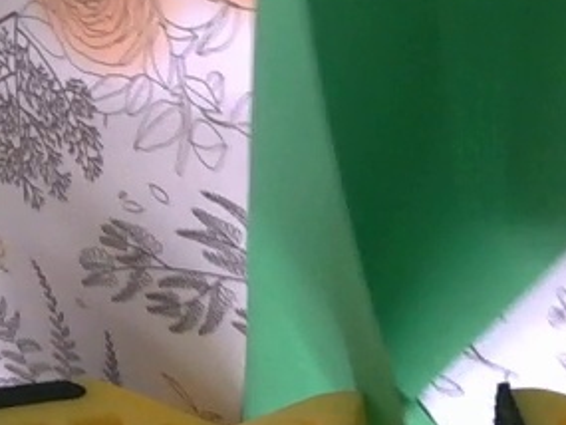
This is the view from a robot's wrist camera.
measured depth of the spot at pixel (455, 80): 10.8 cm.
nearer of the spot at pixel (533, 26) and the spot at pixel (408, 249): The spot at pixel (533, 26).
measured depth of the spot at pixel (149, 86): 15.8 cm.
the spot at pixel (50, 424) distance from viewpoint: 16.9 cm.
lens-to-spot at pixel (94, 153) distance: 17.8 cm.
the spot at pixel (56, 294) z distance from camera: 20.9 cm.
